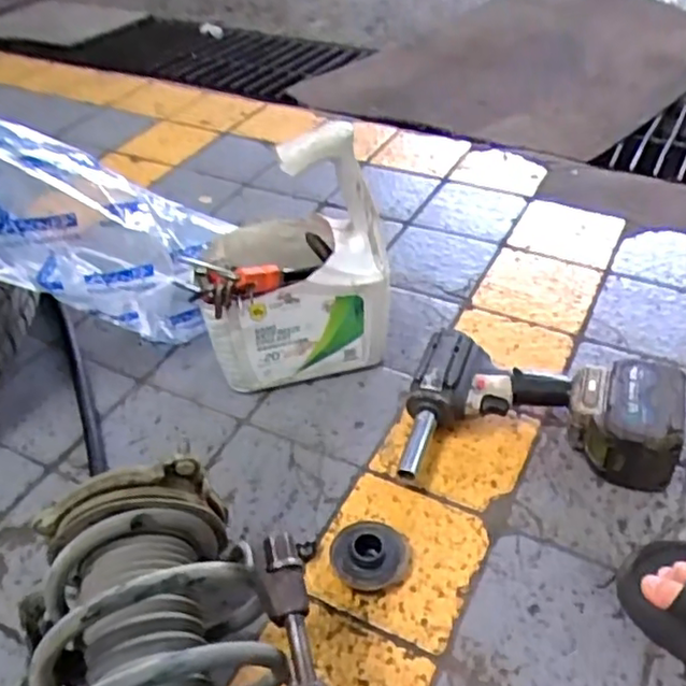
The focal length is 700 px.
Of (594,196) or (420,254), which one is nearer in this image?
(420,254)

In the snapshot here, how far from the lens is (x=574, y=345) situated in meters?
0.883

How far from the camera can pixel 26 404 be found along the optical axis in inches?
34.45

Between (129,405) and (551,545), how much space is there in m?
0.512

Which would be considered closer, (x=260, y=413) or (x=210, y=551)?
(x=210, y=551)

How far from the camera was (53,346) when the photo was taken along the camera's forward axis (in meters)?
0.966

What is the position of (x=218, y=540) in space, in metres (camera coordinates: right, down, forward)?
(-0.104, 0.165, 0.585)

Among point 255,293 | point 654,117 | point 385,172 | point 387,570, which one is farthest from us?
point 654,117

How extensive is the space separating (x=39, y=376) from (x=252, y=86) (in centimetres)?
135.1

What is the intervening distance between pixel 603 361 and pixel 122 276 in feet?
1.926

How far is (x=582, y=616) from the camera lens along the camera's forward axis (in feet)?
2.040

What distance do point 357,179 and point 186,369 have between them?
33.5 cm

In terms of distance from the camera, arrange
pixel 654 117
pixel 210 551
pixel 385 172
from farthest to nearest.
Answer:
1. pixel 654 117
2. pixel 385 172
3. pixel 210 551

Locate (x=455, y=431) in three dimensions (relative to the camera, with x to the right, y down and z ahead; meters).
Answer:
(0.126, 0.100, 0.787)

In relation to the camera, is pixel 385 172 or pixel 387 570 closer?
pixel 387 570

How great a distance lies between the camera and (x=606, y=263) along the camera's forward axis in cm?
100.2

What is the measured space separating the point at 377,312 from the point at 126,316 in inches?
12.51

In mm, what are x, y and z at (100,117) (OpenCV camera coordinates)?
(-580, -539, 1676)

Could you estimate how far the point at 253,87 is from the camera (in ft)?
6.602

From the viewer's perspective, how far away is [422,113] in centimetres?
161.2

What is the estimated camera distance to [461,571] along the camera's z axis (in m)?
0.663

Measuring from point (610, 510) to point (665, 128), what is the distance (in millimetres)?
1041

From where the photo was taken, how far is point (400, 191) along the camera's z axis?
1.224m
